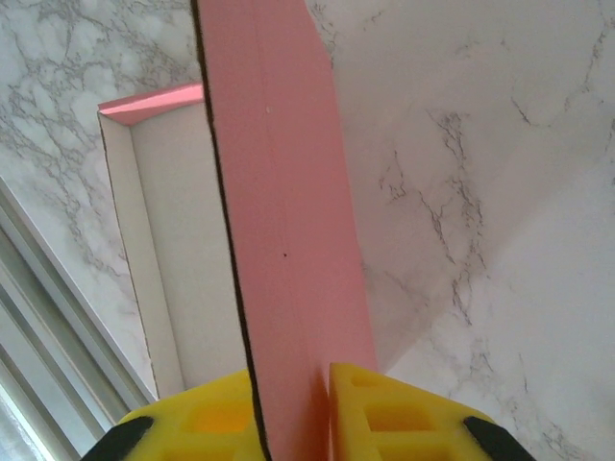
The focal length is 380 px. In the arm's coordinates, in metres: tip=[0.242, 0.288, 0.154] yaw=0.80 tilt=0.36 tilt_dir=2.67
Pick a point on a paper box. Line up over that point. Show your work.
Paper box: pixel (199, 319)
Spot straight below the gripper: (309, 379)
Gap right in the image ~ -0.090 m
Gap up in the image ~ -0.034 m (measured parallel to the ground, though from here the point appears above the landing spot)
Image right, in the arm's axes = (cos(yaw), sin(yaw)) = (cos(0.80), sin(0.80)) = (0.697, 0.717)
Image up, in the arm's axes = (-sin(yaw), cos(yaw)) = (-0.717, 0.697)
Move = gap right * image right + gap up * image up = -0.090 * (0.697, 0.717) + (-0.034) * (-0.717, 0.697) = (-0.038, -0.088) m
New position = tip + move = (0.242, 0.288) + (-0.038, -0.088) = (0.204, 0.200) m
Distance to move = sqrt((-0.038)**2 + (-0.088)**2) = 0.096 m
Lined up already (within 0.02 m)? 0.096 >= 0.02, so no
